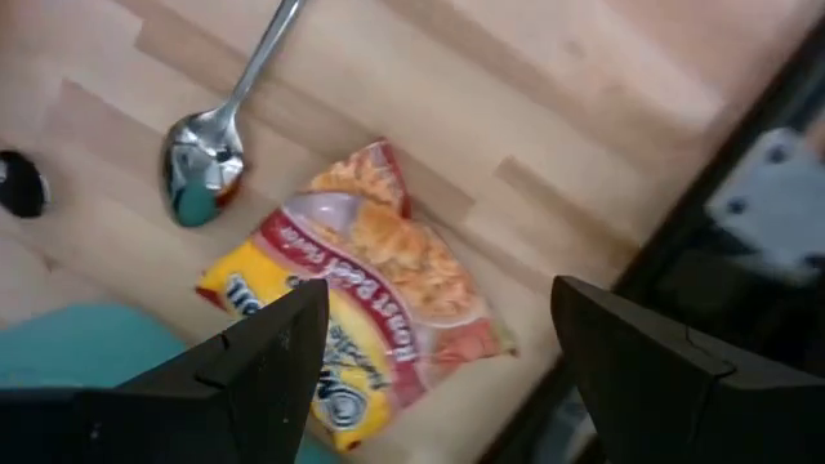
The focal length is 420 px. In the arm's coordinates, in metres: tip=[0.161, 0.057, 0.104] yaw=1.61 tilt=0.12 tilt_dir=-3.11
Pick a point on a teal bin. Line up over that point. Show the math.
Teal bin: pixel (90, 346)
Spot straight below the gripper: (432, 213)
Offset right in the picture ≈ -0.184 m
Offset up in the picture ≈ -0.070 m
Picture right, in the arm's axes = (cos(yaw), sin(yaw)) = (cos(1.61), sin(1.61)) = (-0.039, 0.999)
Picture up, in the arm's axes = (-sin(yaw), cos(yaw)) = (-0.999, -0.039)
Move = offset right × picture right + offset up × picture up = -0.184 × (-0.039, 0.999) + (-0.070) × (-0.999, -0.039) = (0.077, -0.181) m
Target = tip + move = (0.161, 0.057) + (0.077, -0.181) = (0.238, -0.124) m
Length of the move = √(0.077² + (-0.181)²) = 0.197 m
Already lined up (within 0.02 m)? 0.197 ≥ 0.02, so no
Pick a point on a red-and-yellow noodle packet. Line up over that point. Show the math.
Red-and-yellow noodle packet: pixel (414, 324)
Spot straight below the gripper: (432, 213)
Offset right in the picture ≈ -0.009 m
Offset up in the picture ≈ -0.045 m
Picture right, in the arm's axes = (cos(yaw), sin(yaw)) = (cos(1.61), sin(1.61)) = (-0.039, 0.999)
Picture up, in the arm's axes = (-sin(yaw), cos(yaw)) = (-0.999, -0.039)
Move = offset right × picture right + offset up × picture up = -0.009 × (-0.039, 0.999) + (-0.045) × (-0.999, -0.039) = (0.045, -0.007) m
Target = tip + move = (0.161, 0.057) + (0.045, -0.007) = (0.206, 0.050) m
Length of the move = √(0.045² + (-0.007)²) = 0.046 m
Already lined up (within 0.02 m)? 0.046 ≥ 0.02, so no
